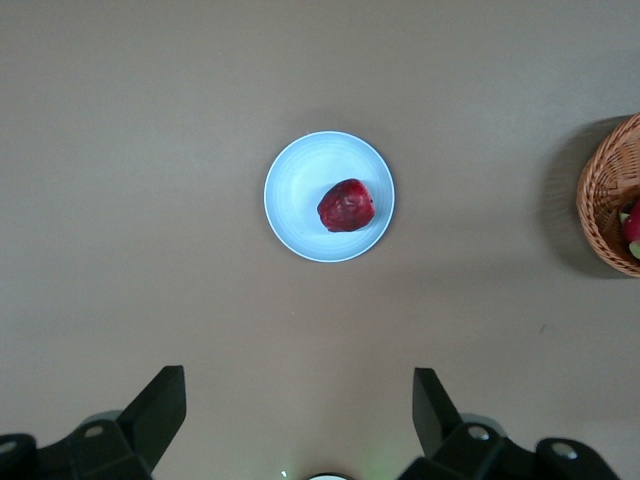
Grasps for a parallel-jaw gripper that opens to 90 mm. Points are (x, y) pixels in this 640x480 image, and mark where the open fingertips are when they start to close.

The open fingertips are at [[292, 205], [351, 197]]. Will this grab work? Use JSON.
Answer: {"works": false, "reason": "finger_hits_object"}

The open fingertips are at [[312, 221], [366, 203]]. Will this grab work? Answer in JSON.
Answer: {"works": false, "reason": "finger_hits_object"}

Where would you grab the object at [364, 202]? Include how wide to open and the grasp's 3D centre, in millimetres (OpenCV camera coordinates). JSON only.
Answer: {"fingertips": [[315, 212], [374, 202]], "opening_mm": 90, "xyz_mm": [33, -56, 587]}

